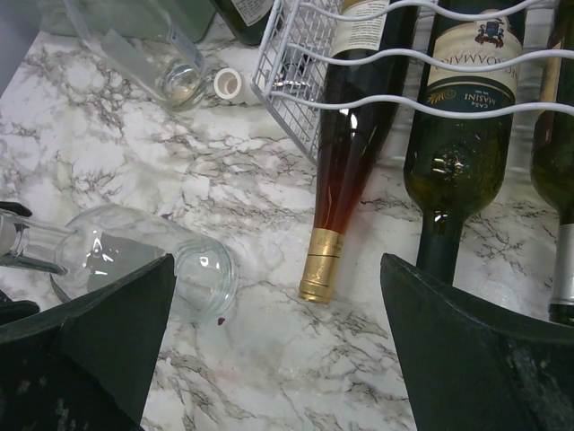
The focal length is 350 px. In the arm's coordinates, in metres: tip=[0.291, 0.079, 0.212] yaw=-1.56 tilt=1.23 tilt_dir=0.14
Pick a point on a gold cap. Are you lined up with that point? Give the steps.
Gold cap: at (326, 247)
Where the gripper would land, going straight down: (360, 305)
Gap right in the image ≈ -0.018 m
Gap up in the image ≈ 0.045 m
Image right, in the arm's axes = (cos(yaw), sin(yaw)) = (cos(-1.56), sin(-1.56)) = (0.011, -1.000)
Image up, in the arm's axes = (-sin(yaw), cos(yaw)) = (1.000, 0.011)
Move = gap right * image right + gap up * image up = -0.018 * (0.011, -1.000) + 0.045 * (1.000, 0.011) = (0.045, 0.018) m
New position = tip + move = (0.291, 0.079) + (0.045, 0.018) = (0.336, 0.097) m
Length of the move = sqrt(0.045^2 + 0.018^2) = 0.048 m
Lined up (within 0.02 m)? 0.048 >= 0.02, so no
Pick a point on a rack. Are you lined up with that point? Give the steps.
Rack: at (293, 58)
Where the gripper would land, going straight down: (360, 305)
Gap right in the image ≈ -0.047 m
Gap up in the image ≈ 0.272 m
Image right, in the arm's axes = (cos(yaw), sin(yaw)) = (cos(-1.56), sin(-1.56)) = (0.011, -1.000)
Image up, in the arm's axes = (-sin(yaw), cos(yaw)) = (1.000, 0.011)
Move = gap right * image right + gap up * image up = -0.047 * (0.011, -1.000) + 0.272 * (1.000, 0.011) = (0.271, 0.050) m
New position = tip + move = (0.291, 0.079) + (0.271, 0.050) = (0.562, 0.129) m
Length of the move = sqrt(0.271^2 + 0.050^2) = 0.276 m
Lined up (within 0.02 m)? 0.276 >= 0.02, so no
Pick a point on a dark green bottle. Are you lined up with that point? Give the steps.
Dark green bottle: at (455, 163)
Where the gripper would land, going straight down: (360, 305)
Gap right in the image ≈ 0.091 m
Gap up in the image ≈ 0.090 m
Image right, in the arm's axes = (cos(yaw), sin(yaw)) = (cos(-1.56), sin(-1.56)) = (0.011, -1.000)
Image up, in the arm's axes = (-sin(yaw), cos(yaw)) = (1.000, 0.011)
Move = gap right * image right + gap up * image up = 0.091 * (0.011, -1.000) + 0.090 * (1.000, 0.011) = (0.091, -0.090) m
New position = tip + move = (0.291, 0.079) + (0.091, -0.090) = (0.382, -0.011) m
Length of the move = sqrt(0.091^2 + (-0.090)^2) = 0.128 m
Lined up (within 0.02 m)? 0.128 >= 0.02, so no
